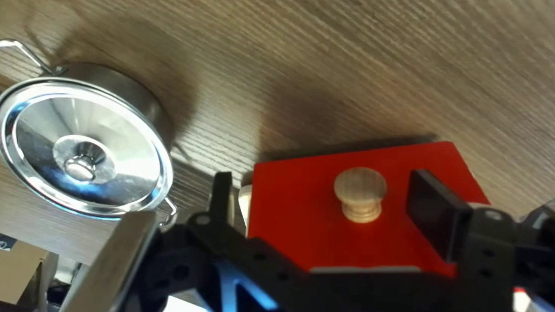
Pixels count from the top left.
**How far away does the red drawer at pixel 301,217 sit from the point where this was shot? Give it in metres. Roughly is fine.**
0.19

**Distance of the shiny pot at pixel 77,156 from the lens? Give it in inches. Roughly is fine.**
8

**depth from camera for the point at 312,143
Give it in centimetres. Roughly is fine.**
23

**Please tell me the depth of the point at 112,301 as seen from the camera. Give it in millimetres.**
81

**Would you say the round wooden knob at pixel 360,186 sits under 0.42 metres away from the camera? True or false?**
true

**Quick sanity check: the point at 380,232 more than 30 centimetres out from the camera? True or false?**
false

